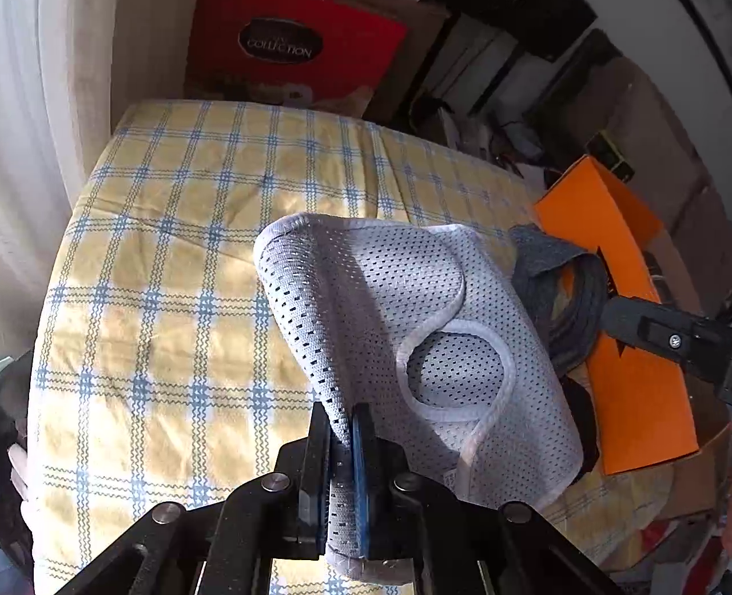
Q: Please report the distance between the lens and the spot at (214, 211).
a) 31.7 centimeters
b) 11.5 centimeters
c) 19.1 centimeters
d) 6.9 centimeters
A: c) 19.1 centimeters
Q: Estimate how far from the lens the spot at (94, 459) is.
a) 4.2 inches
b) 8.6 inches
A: a) 4.2 inches
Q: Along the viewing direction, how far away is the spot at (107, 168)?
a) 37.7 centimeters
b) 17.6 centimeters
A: b) 17.6 centimeters
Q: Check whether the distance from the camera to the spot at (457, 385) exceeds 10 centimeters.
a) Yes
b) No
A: a) Yes
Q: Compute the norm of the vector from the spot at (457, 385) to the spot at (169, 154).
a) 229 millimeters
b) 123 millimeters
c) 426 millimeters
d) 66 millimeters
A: a) 229 millimeters
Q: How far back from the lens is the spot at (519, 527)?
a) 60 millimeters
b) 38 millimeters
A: a) 60 millimeters
